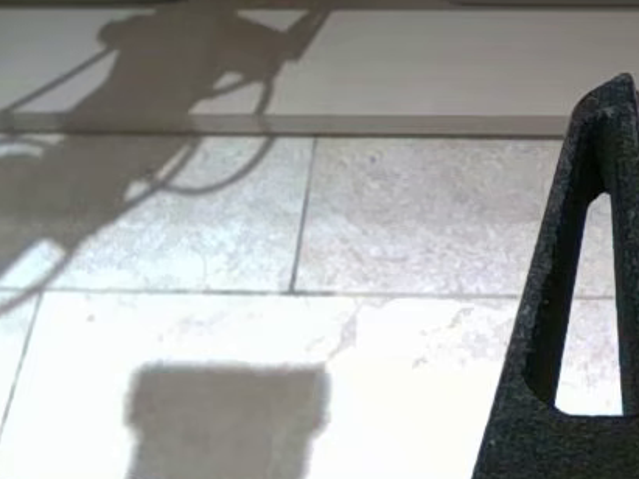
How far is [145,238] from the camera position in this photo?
2.941ft

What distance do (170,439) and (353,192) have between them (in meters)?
0.239

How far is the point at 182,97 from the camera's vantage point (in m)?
0.903

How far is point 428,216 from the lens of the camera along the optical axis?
0.849m

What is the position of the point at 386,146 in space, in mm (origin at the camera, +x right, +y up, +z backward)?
(59, 80, -884)

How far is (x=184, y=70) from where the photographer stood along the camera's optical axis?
91.2 centimetres

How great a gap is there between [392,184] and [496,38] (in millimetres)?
155

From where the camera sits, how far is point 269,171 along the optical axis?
89.8 cm

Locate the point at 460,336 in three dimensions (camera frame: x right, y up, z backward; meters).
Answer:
(0.112, -0.077, -0.800)

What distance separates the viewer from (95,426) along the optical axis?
835 mm

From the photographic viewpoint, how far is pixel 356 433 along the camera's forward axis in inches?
30.98

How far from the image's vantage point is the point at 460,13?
2.870 ft

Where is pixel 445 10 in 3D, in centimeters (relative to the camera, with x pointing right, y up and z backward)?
(11.0, 20.2, -88.0)

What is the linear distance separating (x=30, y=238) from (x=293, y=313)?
0.778ft

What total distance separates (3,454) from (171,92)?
0.310 m

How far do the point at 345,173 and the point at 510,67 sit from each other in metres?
0.168

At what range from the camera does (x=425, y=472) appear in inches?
29.97

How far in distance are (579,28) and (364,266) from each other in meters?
0.274
